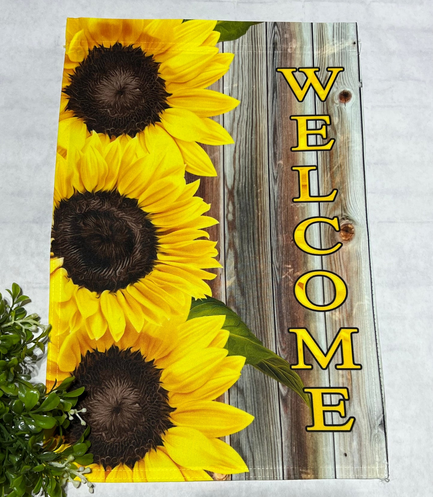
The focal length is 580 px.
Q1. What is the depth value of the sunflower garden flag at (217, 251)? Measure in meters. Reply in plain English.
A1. The sunflower garden flag at (217, 251) sits 0.566 meters from the camera.

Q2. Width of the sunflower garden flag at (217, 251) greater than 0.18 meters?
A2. Yep

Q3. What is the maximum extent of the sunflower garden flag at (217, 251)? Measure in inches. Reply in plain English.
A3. The longest measurement of the sunflower garden flag at (217, 251) is around 17.6 inches.

